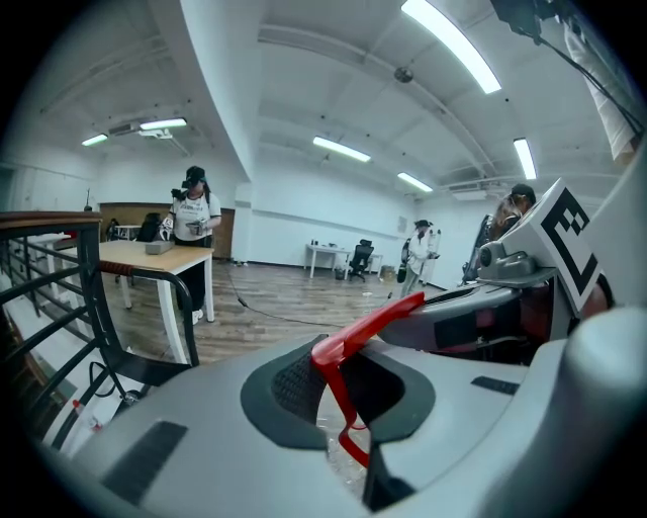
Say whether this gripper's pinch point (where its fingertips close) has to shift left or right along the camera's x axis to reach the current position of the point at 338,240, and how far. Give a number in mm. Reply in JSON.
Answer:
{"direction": "right", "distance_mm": 240}

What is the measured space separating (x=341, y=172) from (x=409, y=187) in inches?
96.03

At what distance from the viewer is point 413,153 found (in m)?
3.006

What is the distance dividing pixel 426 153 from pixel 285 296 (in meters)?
4.352

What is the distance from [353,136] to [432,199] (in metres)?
3.623

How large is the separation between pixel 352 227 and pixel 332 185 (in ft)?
4.524

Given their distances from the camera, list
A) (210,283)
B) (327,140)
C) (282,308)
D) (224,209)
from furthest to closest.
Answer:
(224,209), (327,140), (282,308), (210,283)

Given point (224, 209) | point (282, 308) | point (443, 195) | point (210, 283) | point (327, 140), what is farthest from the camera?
point (443, 195)

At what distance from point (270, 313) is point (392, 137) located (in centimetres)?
404.3

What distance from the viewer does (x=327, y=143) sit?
2529 mm

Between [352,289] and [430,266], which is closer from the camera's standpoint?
[352,289]

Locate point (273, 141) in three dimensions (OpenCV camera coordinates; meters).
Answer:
(-1.386, -2.906, 3.083)

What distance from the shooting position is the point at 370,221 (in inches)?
187.38

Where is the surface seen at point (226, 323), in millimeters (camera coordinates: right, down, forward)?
(-1073, 665, 1354)

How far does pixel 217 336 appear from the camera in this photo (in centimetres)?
113.1

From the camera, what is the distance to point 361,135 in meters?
2.822

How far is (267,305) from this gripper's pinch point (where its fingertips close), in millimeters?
2102

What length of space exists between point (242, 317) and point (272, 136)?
3990mm

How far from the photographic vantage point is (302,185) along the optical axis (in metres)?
3.917

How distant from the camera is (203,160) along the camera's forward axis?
294.2 cm

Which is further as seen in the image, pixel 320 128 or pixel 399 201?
pixel 399 201

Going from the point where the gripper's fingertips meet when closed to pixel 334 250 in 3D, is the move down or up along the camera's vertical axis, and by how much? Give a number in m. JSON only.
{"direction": "up", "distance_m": 0.280}

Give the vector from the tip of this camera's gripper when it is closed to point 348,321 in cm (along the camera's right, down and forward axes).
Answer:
(22.6, 74.2, 177.4)

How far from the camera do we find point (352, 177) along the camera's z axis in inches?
168.05

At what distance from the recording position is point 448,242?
4112mm

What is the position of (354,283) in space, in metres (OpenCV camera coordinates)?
(0.598, 0.599, 3.713)
